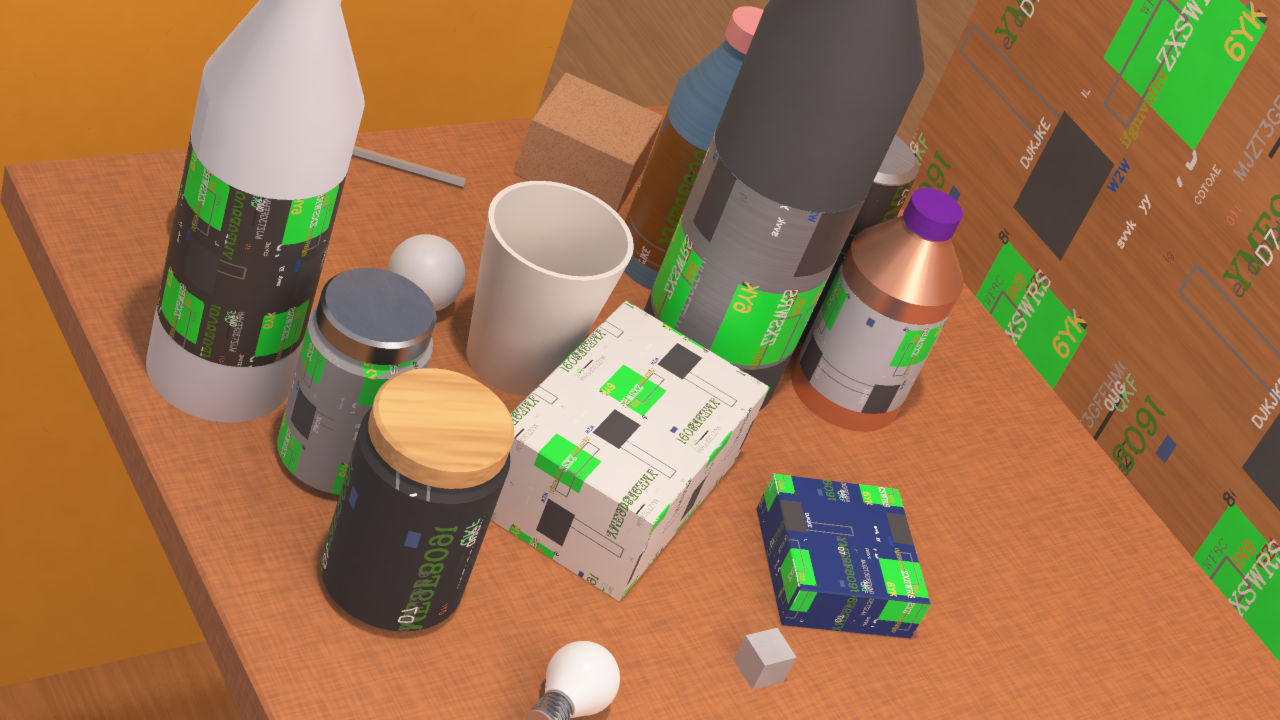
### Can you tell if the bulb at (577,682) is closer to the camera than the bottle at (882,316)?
yes

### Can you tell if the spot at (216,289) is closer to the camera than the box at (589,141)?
yes

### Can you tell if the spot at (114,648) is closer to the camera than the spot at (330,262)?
no

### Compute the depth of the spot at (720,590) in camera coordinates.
43.3 inches or so.

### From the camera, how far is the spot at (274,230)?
That's 39.4 inches.

